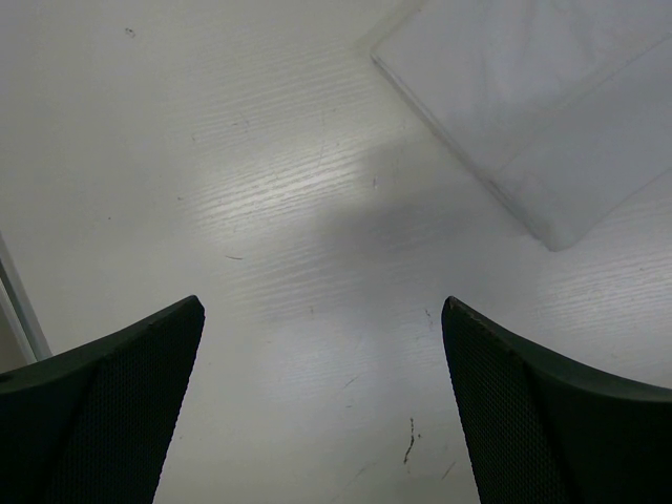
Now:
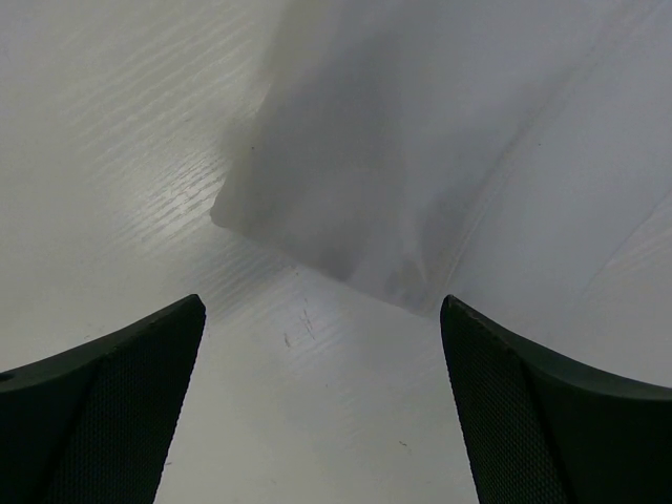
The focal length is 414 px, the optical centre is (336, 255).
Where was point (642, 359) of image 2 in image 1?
[647, 307]
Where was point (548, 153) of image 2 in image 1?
[617, 94]
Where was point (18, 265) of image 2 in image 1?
[220, 51]
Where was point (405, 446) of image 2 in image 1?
[430, 317]
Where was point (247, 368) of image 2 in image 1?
[338, 192]
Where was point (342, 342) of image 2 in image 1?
[417, 197]
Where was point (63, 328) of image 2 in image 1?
[224, 110]
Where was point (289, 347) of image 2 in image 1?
[376, 186]
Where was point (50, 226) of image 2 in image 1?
[256, 31]
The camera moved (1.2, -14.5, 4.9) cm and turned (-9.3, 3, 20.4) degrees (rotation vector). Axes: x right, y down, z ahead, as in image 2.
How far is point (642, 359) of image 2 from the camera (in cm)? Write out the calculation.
In image 1: (647, 307)
Lens distortion: small
Without the rotation = (647, 307) rotated by (9.3, -3, -20.4) degrees = (606, 135)
Disparity in y = 135 - 359 = -224 px
Pixels from centre = 135 - 255 = -120 px
Depth = (focal length × move down - pixels from centre × move ahead) / disparity = (414 × (-14.5) - (-120) × 4.9) / (-224) = (-6003 - (-588)) / (-224) = -5415 / (-224) = 24.2 cm
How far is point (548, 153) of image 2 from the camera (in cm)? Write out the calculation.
In image 1: (617, 94)
Lens distortion: small
Without the rotation = (617, 94) rotated by (9.3, -3, -20.4) degrees = (523, -75)
Disparity in y = -75 - 153 = -228 px
Pixels from centre = -75 - 255 = -330 px
Depth = (focal length × move down - pixels from centre × move ahead) / disparity = (414 × (-14.5) - (-330) × 4.9) / (-228) = (-6003 - (-1617)) / (-228) = -4386 / (-228) = 19.2 cm
